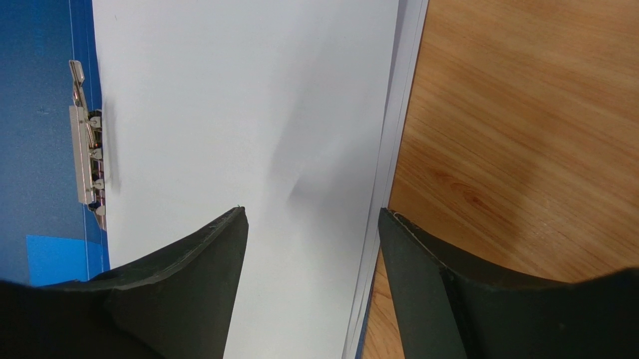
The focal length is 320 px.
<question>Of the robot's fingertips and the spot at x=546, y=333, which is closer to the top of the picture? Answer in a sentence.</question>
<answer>The robot's fingertips are nearer the top of the picture than the spot at x=546, y=333.</answer>
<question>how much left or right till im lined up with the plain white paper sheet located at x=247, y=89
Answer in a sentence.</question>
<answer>The lateral offset of the plain white paper sheet located at x=247, y=89 from the gripper fingertips is 36 mm to the left.</answer>
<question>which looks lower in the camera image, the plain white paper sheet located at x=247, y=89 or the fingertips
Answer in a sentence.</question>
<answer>In the camera image, the fingertips appear lower than the plain white paper sheet located at x=247, y=89.</answer>
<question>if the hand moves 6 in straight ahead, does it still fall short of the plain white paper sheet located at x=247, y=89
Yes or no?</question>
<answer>No</answer>
